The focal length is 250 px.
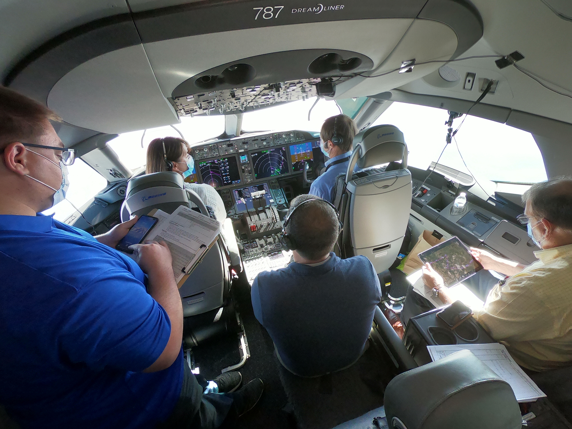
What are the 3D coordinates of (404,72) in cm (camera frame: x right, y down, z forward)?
(73, -88, 157)

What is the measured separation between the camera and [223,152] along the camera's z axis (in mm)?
3133

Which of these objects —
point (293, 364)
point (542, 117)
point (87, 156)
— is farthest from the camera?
point (87, 156)

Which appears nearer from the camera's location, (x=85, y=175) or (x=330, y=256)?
(x=330, y=256)

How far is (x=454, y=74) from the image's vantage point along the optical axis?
79.6 inches

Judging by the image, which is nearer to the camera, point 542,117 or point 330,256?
point 330,256

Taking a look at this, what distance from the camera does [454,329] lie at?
4.06ft

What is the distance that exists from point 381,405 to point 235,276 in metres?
1.49

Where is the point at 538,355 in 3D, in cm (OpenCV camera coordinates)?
(115, 64, 115)

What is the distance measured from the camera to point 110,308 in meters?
0.63

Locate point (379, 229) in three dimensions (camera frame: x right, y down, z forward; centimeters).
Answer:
(80, 13, 217)

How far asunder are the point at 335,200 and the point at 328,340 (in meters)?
1.21

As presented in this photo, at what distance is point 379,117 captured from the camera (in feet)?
11.3

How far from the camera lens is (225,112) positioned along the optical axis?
2.03 meters

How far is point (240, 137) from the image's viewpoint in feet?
10.4

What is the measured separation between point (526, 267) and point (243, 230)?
2.64m

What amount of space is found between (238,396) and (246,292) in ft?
3.43

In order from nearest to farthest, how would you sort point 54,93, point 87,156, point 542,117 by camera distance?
point 54,93 < point 542,117 < point 87,156

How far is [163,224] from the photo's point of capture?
109 cm

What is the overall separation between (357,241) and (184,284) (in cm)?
139

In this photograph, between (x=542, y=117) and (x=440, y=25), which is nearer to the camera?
(x=440, y=25)

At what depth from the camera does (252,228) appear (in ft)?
10.4

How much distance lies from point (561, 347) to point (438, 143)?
2.60 meters
